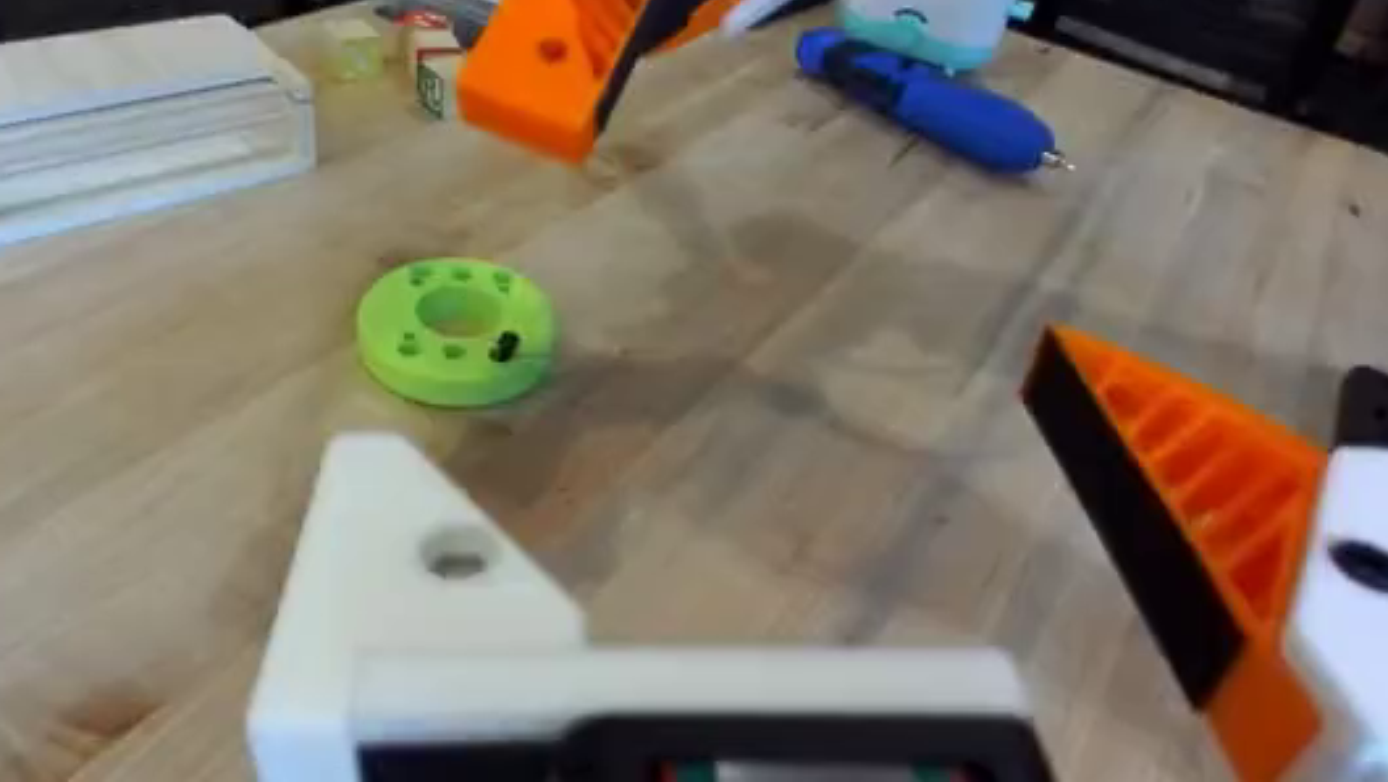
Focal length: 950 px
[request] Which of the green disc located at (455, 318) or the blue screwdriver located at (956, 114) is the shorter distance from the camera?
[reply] the green disc
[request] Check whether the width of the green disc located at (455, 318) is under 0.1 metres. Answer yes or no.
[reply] yes
